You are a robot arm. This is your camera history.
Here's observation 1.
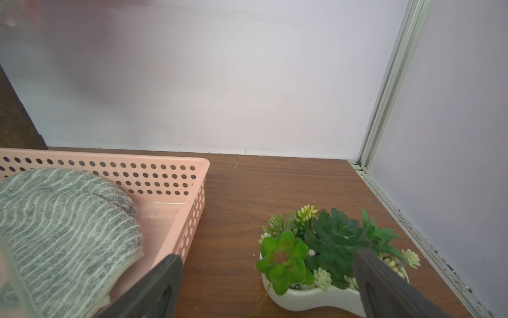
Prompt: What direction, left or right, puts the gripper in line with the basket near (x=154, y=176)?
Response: left

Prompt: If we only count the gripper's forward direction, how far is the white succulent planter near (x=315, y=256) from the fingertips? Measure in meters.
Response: approx. 0.059 m

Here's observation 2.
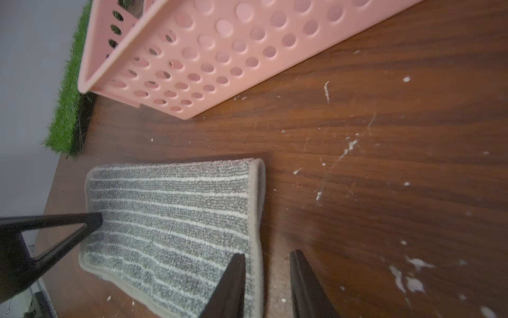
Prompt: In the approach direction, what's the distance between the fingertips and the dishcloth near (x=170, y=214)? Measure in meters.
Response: approx. 0.068 m

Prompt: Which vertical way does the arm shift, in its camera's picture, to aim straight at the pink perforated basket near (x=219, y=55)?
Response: up

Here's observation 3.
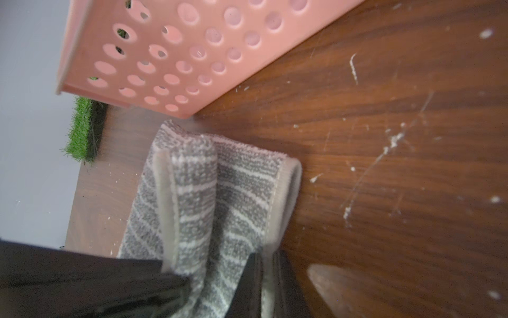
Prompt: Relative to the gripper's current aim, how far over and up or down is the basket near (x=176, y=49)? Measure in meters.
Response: left by 0.047 m, up by 0.095 m

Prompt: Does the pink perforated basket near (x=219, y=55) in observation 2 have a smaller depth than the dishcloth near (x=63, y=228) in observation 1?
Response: yes

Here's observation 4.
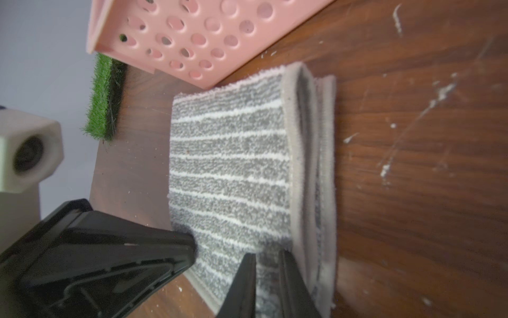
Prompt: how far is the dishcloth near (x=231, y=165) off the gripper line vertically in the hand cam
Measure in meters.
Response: up by 0.033 m

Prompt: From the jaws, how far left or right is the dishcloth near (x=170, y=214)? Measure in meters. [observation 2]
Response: left by 0.086 m

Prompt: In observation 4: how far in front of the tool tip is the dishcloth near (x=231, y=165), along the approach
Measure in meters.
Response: approx. 0.040 m

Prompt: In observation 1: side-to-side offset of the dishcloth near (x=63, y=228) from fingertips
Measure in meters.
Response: left by 0.247 m

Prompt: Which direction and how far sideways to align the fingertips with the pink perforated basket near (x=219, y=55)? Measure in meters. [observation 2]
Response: left by 0.028 m

